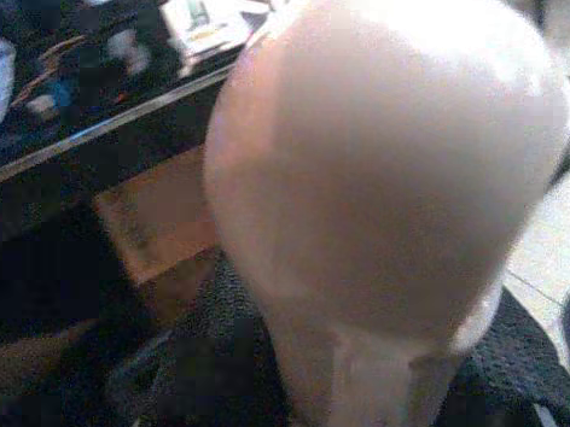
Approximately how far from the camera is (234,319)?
6.5cm

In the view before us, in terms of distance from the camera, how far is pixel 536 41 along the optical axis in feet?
0.192

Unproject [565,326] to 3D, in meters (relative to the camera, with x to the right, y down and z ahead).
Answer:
(0.329, 0.132, 0.582)

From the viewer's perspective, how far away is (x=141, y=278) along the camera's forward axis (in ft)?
2.209

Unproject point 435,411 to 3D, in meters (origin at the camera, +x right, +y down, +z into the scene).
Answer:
(0.018, 0.024, 0.062)

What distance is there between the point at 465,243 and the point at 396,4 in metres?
0.029

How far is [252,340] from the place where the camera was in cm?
6.3

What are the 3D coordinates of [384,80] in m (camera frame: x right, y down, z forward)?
(0.011, -0.015, 0.054)

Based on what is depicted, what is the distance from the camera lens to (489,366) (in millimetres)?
64

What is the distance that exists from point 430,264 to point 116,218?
0.596 metres

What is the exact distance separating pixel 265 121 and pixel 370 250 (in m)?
0.019

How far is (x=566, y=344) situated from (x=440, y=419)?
0.597m

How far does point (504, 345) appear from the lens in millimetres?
67

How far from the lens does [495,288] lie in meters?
0.064

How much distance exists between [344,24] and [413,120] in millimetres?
14

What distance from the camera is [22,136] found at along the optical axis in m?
0.453

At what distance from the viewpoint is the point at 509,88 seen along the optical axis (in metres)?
0.054

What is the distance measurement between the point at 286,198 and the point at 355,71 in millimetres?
16
